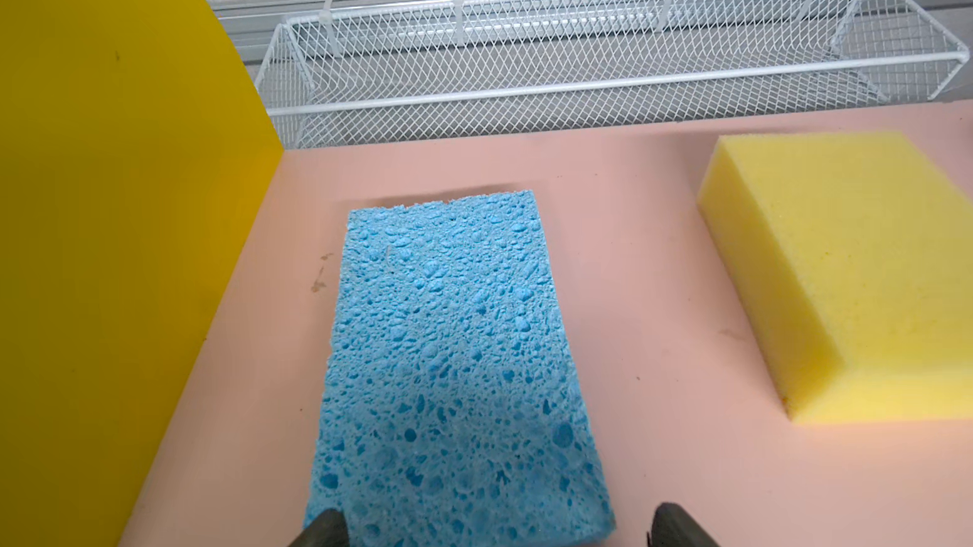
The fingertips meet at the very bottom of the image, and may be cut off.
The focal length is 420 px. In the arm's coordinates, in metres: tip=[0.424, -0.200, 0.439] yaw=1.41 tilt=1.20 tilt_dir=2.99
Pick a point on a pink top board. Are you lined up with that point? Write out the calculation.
Pink top board: pixel (887, 513)
Going straight down, the gripper lands at: (500, 539)
Error right in the picture ≈ 0.101 m
Error up in the picture ≈ 0.007 m
Picture right, in the arm's axes = (cos(yaw), sin(yaw)) = (cos(1.41), sin(1.41)) = (0.160, 0.987)
Picture up, in the arm's axes = (-sin(yaw), cos(yaw)) = (-0.987, 0.160)
Move = error right × picture right + error up × picture up = 0.101 × (0.160, 0.987) + 0.007 × (-0.987, 0.160) = (0.009, 0.101) m
Goal = tip + move = (0.424, -0.200) + (0.009, 0.101) = (0.433, -0.099) m
Length of the move = √(0.009² + 0.101²) = 0.101 m
Lined up (within 0.02 m)? 0.101 ≥ 0.02, so no
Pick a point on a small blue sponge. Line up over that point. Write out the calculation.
Small blue sponge: pixel (457, 463)
Going straight down, the gripper lands at: (500, 539)
Error right in the picture ≈ -0.011 m
Error up in the picture ≈ 0.015 m
Picture right, in the arm's axes = (cos(yaw), sin(yaw)) = (cos(1.41), sin(1.41)) = (0.160, 0.987)
Picture up, in the arm's axes = (-sin(yaw), cos(yaw)) = (-0.987, 0.160)
Move = error right × picture right + error up × picture up = -0.011 × (0.160, 0.987) + 0.015 × (-0.987, 0.160) = (-0.017, -0.008) m
Goal = tip + move = (0.424, -0.200) + (-0.017, -0.008) = (0.407, -0.208) m
Length of the move = √((-0.017)² + (-0.008)²) = 0.019 m
Already lined up (within 0.02 m)? 0.019 < 0.02, so yes
